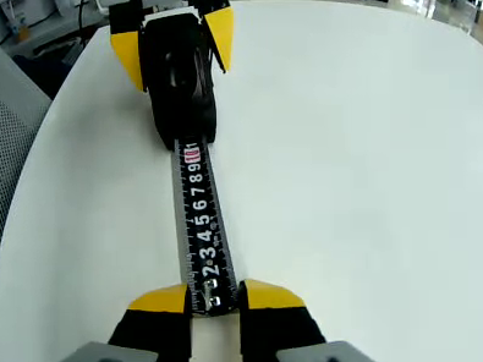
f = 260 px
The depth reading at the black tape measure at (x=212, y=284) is 111 mm.
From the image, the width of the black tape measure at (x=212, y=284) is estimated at 22 mm.
